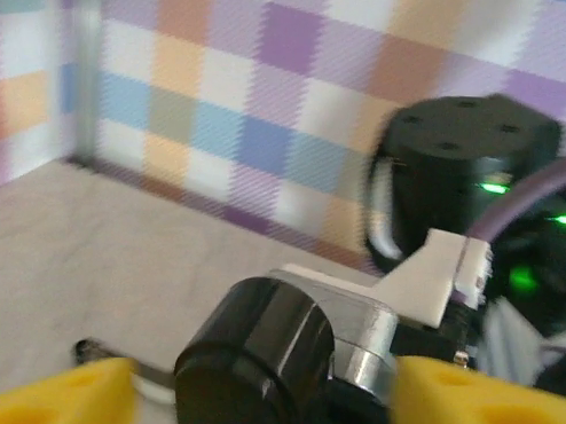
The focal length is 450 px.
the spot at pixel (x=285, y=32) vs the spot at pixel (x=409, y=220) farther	spot at pixel (x=285, y=32)
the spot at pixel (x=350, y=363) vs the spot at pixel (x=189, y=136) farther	spot at pixel (x=189, y=136)
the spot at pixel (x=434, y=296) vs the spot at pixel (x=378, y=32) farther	spot at pixel (x=378, y=32)
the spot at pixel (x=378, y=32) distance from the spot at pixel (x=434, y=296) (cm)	59.0
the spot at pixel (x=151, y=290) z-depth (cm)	57.1
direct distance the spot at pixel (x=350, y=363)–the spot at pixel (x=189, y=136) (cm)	71.8
